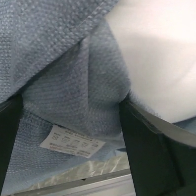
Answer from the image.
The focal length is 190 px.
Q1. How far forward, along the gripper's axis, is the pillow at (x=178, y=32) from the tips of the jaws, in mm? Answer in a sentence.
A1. The approach-axis offset between the TCP and the pillow at (x=178, y=32) is 23 millimetres.

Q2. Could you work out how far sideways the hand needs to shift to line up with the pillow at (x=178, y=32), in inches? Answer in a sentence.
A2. The lateral move that lines the hand up with the pillow at (x=178, y=32) is 2.8 inches to the right.

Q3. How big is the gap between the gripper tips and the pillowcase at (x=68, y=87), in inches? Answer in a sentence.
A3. The separation between the fingertips and the pillowcase at (x=68, y=87) measures 1.2 inches.

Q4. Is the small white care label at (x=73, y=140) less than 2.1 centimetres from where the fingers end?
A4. no

